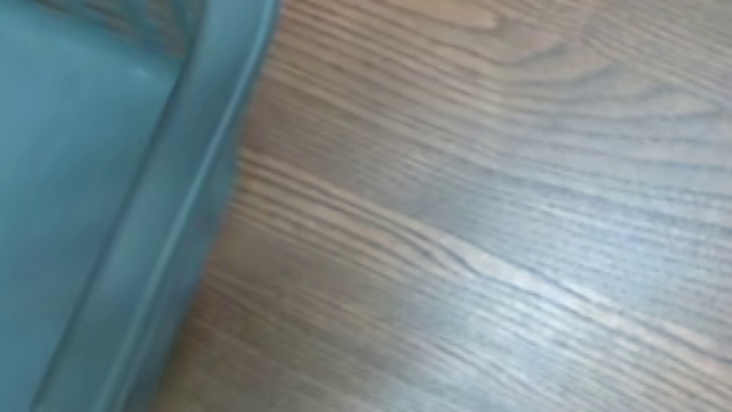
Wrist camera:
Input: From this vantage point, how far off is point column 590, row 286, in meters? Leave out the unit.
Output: 0.461
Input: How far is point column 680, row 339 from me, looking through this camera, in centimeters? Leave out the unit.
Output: 45.9
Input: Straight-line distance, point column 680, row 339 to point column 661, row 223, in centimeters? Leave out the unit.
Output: 6.1
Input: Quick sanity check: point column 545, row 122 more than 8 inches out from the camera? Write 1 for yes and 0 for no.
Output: 1
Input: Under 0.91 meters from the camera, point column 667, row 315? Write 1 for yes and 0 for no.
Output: 1
